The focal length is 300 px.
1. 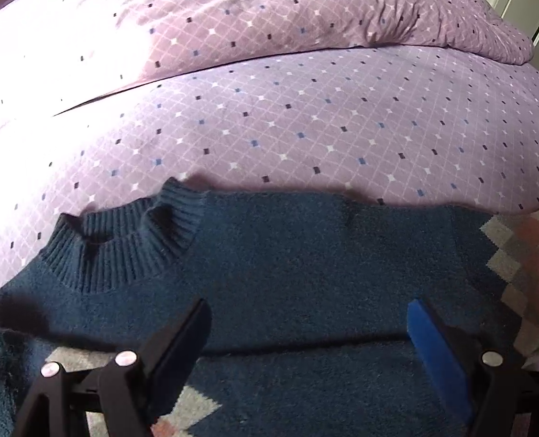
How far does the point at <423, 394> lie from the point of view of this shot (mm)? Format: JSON {"estimate_mm": 176}
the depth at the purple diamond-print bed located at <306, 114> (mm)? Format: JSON {"estimate_mm": 334}
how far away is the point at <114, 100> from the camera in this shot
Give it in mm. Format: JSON {"estimate_mm": 353}
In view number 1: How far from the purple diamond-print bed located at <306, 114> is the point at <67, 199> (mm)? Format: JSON {"estimate_mm": 296}
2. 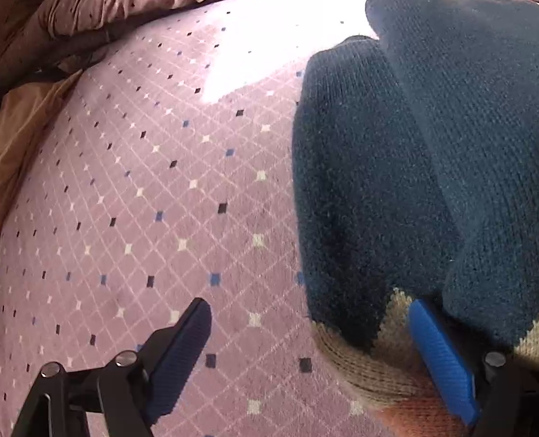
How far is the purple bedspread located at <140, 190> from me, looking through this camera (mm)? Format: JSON {"estimate_mm": 233}
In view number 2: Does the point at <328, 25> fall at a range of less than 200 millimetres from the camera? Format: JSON {"estimate": false}
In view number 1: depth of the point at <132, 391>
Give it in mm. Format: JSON {"estimate_mm": 60}
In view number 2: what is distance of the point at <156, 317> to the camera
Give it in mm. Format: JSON {"estimate_mm": 174}
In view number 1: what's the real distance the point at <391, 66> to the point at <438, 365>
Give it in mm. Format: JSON {"estimate_mm": 473}
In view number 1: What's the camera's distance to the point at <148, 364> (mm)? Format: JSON {"estimate_mm": 71}
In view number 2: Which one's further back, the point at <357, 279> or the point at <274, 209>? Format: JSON {"estimate": "point at <274, 209>"}
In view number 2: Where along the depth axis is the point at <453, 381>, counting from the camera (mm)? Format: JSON {"estimate_mm": 64}
